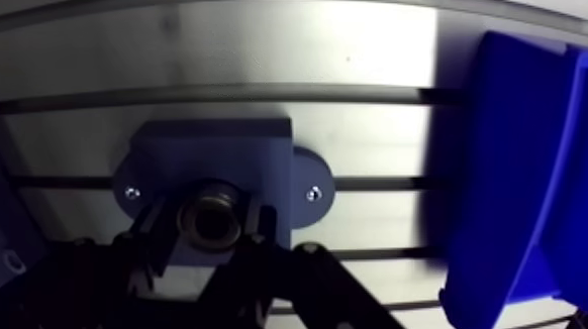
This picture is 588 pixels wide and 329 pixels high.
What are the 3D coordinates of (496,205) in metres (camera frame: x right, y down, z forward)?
(0.095, 0.019, 0.164)

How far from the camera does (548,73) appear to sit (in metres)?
0.12

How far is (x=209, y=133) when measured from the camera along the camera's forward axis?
17.1 centimetres

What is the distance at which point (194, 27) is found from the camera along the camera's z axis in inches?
6.58

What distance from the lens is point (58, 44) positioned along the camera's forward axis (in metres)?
0.17

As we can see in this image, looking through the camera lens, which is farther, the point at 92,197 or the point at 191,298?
the point at 191,298

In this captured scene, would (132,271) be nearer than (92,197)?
Yes

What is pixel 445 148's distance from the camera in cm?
19.7

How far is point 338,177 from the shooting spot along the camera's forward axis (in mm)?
212

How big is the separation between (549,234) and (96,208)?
0.978ft

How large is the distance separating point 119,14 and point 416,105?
153mm

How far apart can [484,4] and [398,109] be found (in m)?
0.07

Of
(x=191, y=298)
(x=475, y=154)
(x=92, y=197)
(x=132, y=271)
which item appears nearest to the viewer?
(x=132, y=271)

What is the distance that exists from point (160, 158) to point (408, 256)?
161 mm

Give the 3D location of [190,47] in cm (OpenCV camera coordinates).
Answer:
(-4.8, -5.5, 17.1)

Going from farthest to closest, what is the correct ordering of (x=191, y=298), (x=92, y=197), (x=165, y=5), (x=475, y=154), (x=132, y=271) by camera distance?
(x=191, y=298)
(x=92, y=197)
(x=475, y=154)
(x=165, y=5)
(x=132, y=271)

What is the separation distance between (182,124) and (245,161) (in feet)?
0.12

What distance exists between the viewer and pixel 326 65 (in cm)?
17.7

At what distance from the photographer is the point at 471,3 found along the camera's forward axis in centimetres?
17.0

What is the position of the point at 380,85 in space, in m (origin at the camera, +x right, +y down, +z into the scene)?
(0.044, -0.040, 0.190)

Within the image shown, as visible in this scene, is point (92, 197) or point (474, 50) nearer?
point (474, 50)

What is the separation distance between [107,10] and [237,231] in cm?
12.4

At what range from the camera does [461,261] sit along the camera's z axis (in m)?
0.20
